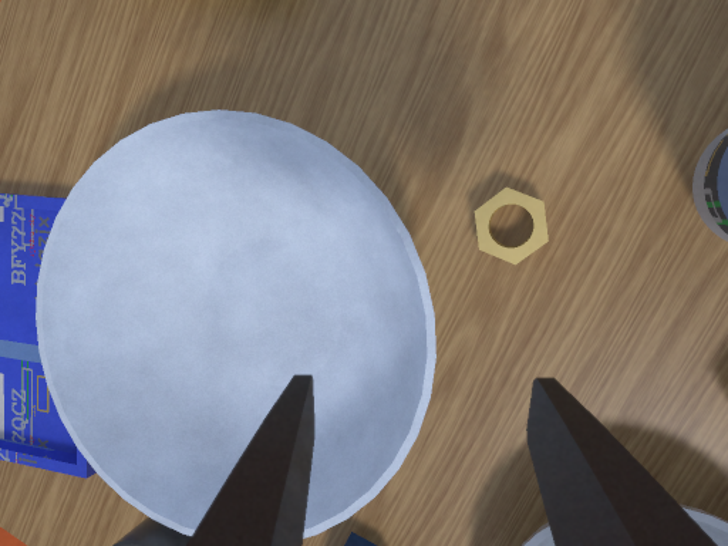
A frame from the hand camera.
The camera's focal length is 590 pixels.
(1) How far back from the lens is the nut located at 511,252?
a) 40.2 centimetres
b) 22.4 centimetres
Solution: b)
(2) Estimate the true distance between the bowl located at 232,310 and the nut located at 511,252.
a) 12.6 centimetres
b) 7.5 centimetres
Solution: a)
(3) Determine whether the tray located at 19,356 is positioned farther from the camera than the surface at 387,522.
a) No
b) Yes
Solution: b)
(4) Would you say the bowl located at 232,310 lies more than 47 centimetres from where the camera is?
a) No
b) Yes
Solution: a)
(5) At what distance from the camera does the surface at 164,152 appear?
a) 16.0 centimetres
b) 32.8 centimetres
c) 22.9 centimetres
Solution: c)
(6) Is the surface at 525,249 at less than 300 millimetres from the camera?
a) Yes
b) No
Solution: a)
